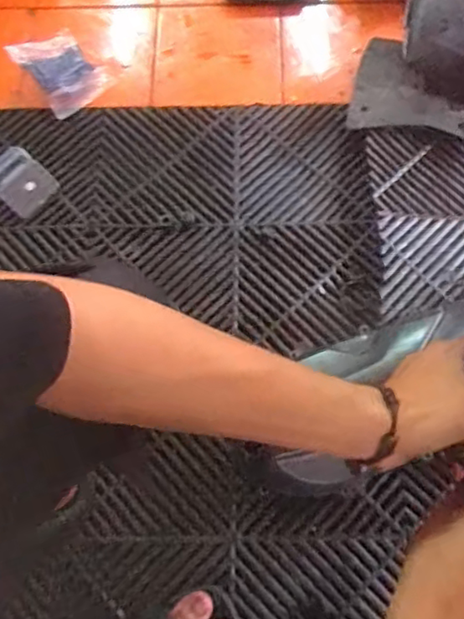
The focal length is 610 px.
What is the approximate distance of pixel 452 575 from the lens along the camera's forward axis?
0.386 metres

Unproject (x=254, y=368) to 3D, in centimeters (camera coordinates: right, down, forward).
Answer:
(1.4, 3.6, 38.1)

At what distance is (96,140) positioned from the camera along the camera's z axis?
2.947 feet

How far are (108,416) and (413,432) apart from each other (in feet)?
0.635

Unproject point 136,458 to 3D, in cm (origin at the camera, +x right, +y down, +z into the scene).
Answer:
(-11.4, 17.7, 75.3)

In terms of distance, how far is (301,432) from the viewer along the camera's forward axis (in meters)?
0.397

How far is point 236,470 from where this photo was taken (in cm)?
74.6

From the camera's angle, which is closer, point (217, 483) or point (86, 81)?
point (217, 483)

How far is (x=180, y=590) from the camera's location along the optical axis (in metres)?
0.710

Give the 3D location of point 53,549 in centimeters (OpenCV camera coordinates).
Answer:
(-20.1, 27.0, 72.6)

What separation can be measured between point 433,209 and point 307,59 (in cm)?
31.6

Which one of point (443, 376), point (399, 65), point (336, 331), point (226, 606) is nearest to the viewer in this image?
point (443, 376)

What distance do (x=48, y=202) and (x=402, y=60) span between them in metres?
0.559

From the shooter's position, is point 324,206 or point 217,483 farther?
point 324,206

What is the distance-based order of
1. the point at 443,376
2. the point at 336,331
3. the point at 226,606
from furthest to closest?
the point at 336,331, the point at 226,606, the point at 443,376

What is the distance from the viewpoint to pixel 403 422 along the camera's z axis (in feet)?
1.295

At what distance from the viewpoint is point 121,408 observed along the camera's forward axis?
38.5cm

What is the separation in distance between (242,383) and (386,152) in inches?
23.21

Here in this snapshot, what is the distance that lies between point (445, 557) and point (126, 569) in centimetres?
44.0

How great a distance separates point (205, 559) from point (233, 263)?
0.365 m

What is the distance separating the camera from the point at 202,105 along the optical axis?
91.8cm

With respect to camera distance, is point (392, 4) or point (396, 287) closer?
point (396, 287)

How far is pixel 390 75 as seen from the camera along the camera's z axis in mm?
874
